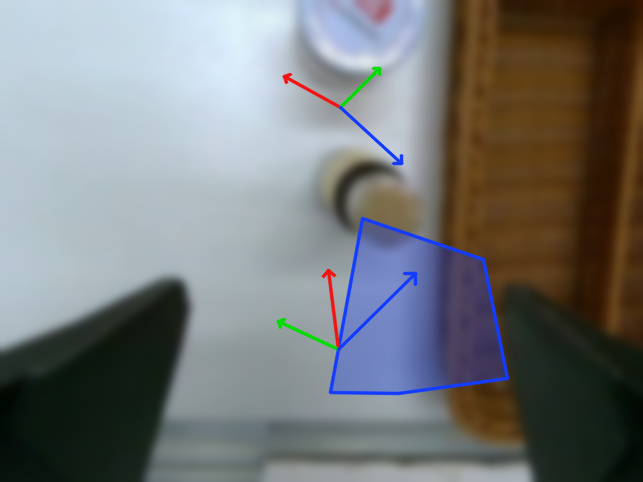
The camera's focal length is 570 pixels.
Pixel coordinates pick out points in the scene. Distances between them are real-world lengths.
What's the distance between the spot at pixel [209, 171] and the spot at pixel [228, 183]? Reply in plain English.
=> Measured point to point, the spot at pixel [209, 171] and the spot at pixel [228, 183] are 1.4 cm apart.
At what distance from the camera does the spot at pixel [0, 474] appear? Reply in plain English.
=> The depth of the spot at pixel [0, 474] is 7.9 cm.
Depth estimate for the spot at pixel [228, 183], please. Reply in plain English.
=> The spot at pixel [228, 183] lies at roughly 36.6 cm from the camera.
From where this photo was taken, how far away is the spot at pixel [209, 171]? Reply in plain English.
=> From the viewpoint of this photo, the spot at pixel [209, 171] is 36.4 cm away.
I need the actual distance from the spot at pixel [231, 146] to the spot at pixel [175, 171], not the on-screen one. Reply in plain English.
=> A straight line from the spot at pixel [231, 146] to the spot at pixel [175, 171] would be 3.9 cm long.
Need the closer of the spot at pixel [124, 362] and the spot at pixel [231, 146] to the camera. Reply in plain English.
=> Comparing the spot at pixel [124, 362] and the spot at pixel [231, 146], the smaller distance from the camera belongs to the spot at pixel [124, 362].
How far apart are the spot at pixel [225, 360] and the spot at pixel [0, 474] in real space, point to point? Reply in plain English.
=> The 3D distance between the spot at pixel [225, 360] and the spot at pixel [0, 474] comes to 31.5 cm.
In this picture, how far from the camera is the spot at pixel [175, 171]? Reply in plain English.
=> The camera depth at the spot at pixel [175, 171] is 36.3 cm.
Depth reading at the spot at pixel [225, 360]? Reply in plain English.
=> The estimated depth of the spot at pixel [225, 360] from the camera is 38.9 cm.
